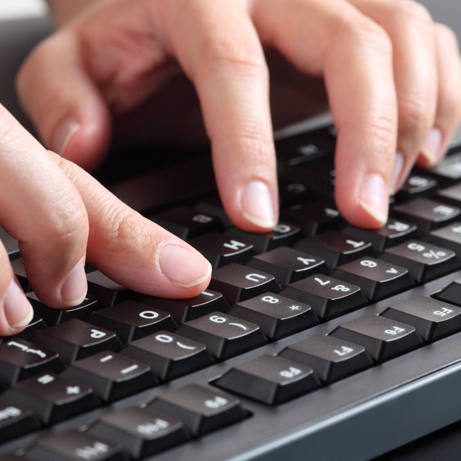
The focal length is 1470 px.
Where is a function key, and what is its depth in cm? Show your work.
Position in the image: (269, 380)
Endpoints: (214, 382), (318, 380)
Size in the image = sqrt((318 - 214)**2 + (382 - 380)**2) = 104 px
True size ~ 2.3 cm
Depth = focal length * true size / size in the image = 1470 * 2.3 / 104 = 32.5 cm
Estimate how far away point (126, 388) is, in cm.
32.4
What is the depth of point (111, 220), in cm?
38.3
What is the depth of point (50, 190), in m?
0.359
